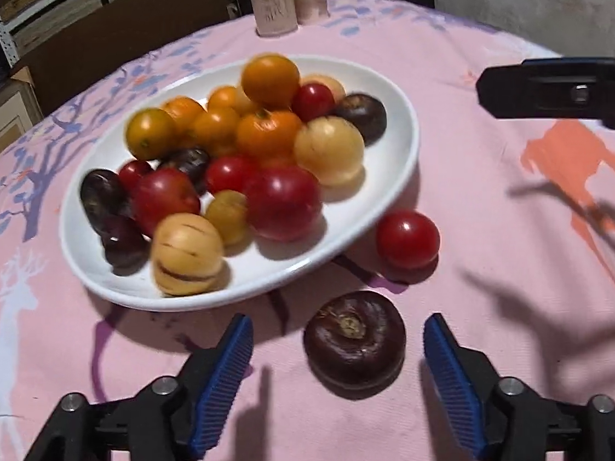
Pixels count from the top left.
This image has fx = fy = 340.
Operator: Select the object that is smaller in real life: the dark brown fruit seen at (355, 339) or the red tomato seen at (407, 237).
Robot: The red tomato
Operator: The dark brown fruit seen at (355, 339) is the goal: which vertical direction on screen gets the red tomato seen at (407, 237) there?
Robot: Down
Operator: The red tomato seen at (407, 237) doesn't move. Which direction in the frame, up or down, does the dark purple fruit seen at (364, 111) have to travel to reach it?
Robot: Down
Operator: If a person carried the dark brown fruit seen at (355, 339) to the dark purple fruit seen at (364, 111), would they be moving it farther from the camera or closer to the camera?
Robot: Farther
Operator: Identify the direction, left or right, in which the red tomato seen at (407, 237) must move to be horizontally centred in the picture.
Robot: Left
